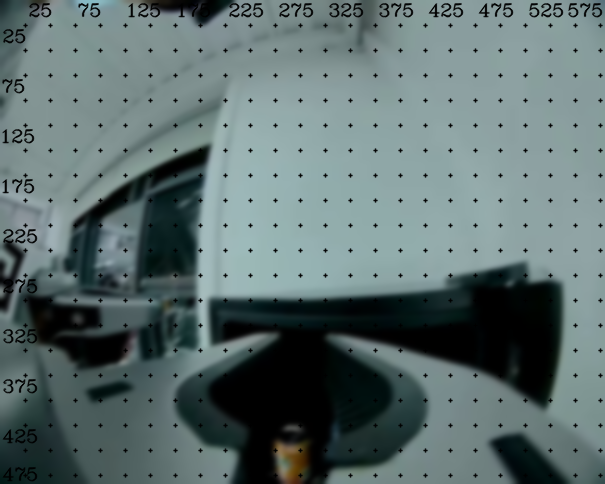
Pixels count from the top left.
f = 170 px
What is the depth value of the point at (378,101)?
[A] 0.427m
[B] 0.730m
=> [B]
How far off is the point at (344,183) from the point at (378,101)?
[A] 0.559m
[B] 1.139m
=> [A]
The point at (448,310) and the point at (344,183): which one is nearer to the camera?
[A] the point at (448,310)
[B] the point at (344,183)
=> [A]
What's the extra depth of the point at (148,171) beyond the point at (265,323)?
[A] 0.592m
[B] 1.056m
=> [B]
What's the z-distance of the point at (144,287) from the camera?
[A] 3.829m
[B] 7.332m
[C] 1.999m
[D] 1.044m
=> [D]
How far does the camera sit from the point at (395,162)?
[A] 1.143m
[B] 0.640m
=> [B]
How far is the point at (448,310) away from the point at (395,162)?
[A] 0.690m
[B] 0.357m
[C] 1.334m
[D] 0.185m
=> [A]
